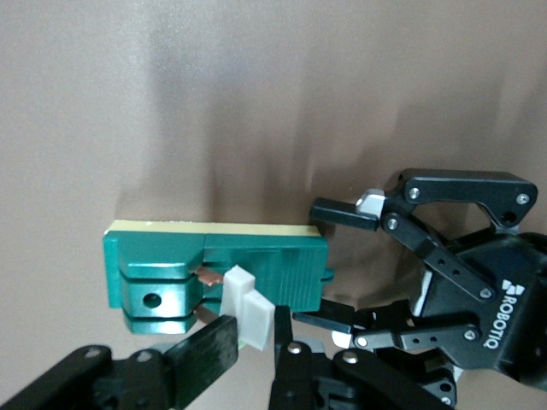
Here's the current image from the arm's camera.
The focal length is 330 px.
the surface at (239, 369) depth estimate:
9 inches
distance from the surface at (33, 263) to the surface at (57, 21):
5 inches
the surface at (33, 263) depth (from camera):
7 inches
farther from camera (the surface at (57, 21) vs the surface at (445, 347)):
the surface at (445, 347)
